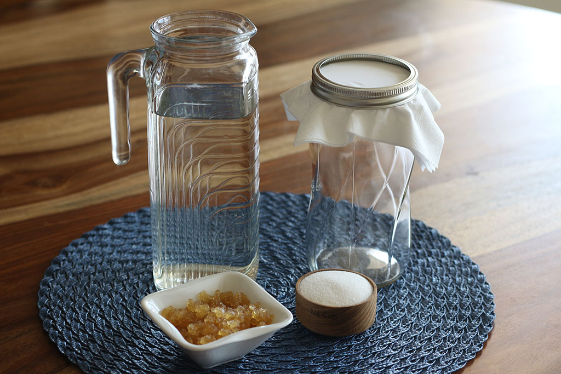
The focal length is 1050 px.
How far should the jaws open to grab the glass pitcher?
(1) 95.9 cm
(2) 47.8 cm
(3) 11.9 cm
(4) 23.8 cm
3
Kindly provide the distance between the white square bowl at [227, 342] and the pitcher handle at [120, 99].
(1) 22.4 cm
(2) 8.3 cm
(3) 5.0 cm
(4) 13.6 cm
1
Which object is bigger overall: the pitcher handle or the glass pitcher?
(1) the pitcher handle
(2) the glass pitcher
2
